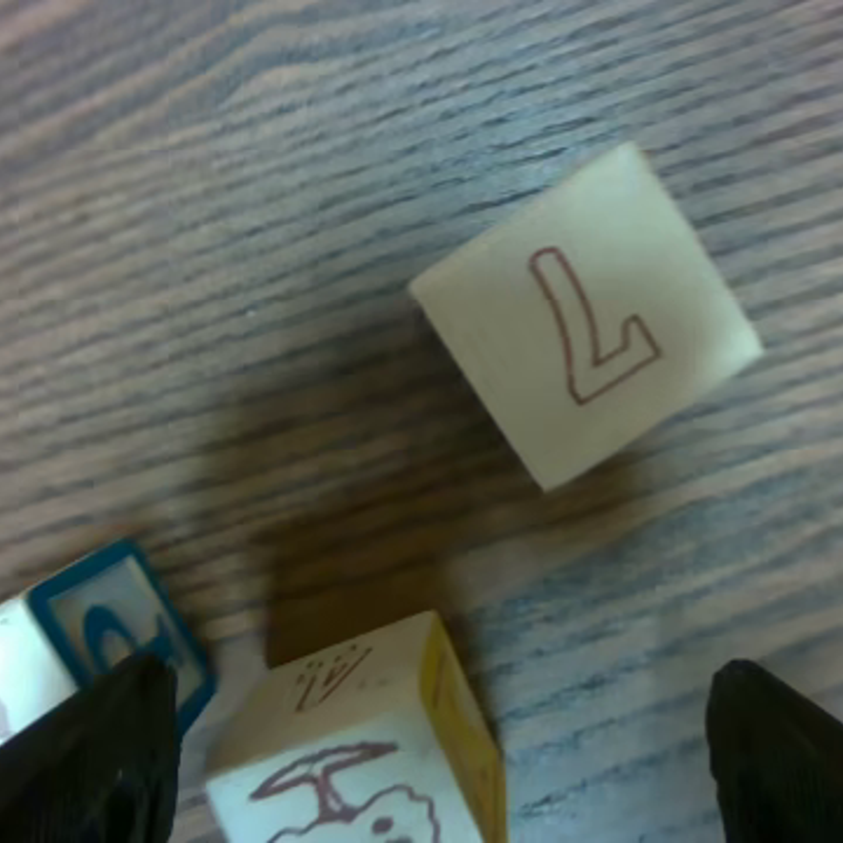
Input: For a two-finger grasp, how wide is the cube at [579, 305]? Use m.
Output: 0.029 meters wide.
Input: How far is the cube at [579, 305] from where the picture was taken? Use m.
Output: The cube at [579, 305] sits about 0.085 meters away.
